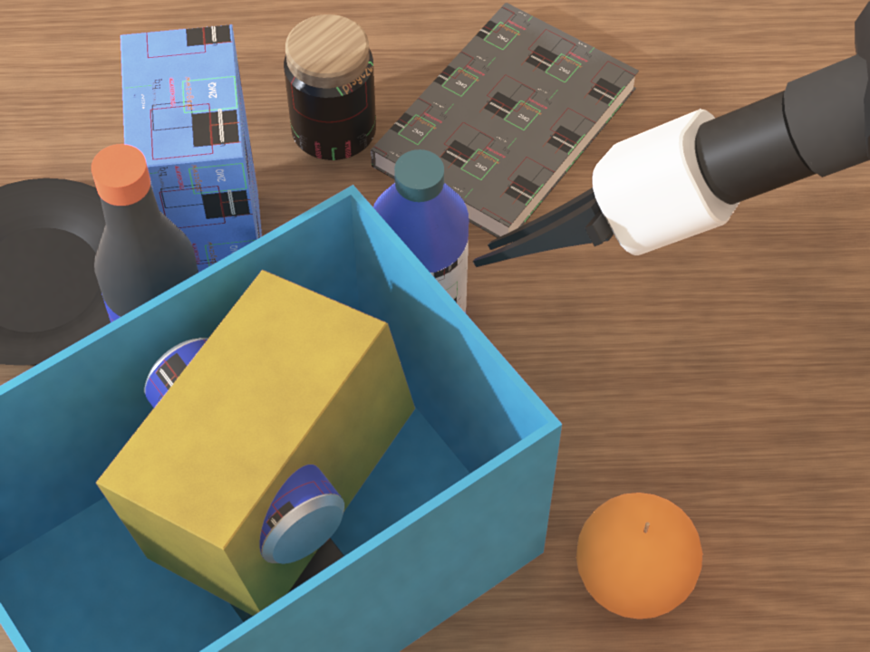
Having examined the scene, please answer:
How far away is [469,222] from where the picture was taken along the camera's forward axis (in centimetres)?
114.8

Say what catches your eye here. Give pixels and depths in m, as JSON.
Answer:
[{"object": "box", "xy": [256, 433], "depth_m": 0.863}, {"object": "book", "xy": [510, 116], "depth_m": 1.173}]

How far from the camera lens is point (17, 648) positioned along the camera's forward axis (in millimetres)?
801

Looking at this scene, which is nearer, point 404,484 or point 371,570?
point 371,570

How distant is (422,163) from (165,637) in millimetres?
329

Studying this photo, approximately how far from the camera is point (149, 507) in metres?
0.847

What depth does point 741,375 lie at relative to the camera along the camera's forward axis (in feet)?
3.548

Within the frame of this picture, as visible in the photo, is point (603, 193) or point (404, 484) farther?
point (404, 484)

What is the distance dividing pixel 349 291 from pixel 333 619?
0.245 metres

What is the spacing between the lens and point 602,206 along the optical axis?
2.968ft

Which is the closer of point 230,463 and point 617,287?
point 230,463

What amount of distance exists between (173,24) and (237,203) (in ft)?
1.016

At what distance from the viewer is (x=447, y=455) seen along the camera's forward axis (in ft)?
3.430

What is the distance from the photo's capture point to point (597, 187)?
0.904m

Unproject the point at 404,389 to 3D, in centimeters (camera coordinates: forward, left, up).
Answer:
(94.2, 1.8, -3.8)

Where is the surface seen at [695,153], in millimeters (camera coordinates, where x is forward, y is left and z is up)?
(886, -144, 95)

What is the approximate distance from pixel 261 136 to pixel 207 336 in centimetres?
26.8

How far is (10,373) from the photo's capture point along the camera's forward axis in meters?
1.081
